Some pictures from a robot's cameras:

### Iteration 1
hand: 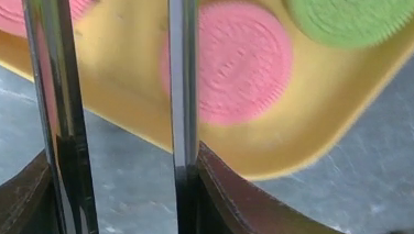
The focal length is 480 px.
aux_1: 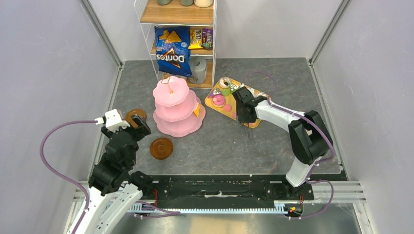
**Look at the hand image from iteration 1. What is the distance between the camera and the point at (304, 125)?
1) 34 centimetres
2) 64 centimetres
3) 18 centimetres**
3

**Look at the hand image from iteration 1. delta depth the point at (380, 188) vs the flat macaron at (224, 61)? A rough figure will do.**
5 centimetres


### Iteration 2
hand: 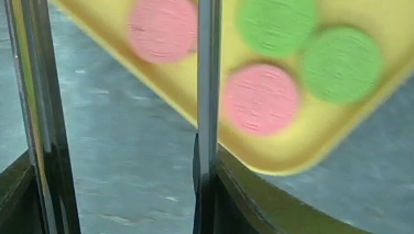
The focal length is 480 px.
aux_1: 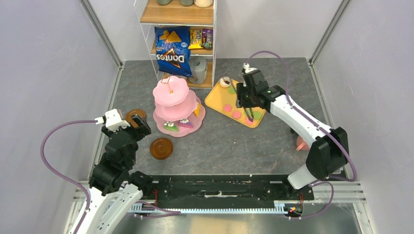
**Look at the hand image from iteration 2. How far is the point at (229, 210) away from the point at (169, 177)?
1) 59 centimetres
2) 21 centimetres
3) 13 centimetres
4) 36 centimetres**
2

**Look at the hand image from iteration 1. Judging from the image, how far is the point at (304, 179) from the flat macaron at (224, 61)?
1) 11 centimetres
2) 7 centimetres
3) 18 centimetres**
2

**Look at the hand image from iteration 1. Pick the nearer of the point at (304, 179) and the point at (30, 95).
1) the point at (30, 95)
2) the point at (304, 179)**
1

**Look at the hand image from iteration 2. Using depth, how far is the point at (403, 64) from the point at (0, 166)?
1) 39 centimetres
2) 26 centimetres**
2

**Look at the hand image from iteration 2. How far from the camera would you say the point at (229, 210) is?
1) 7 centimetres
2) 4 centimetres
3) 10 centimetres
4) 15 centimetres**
3

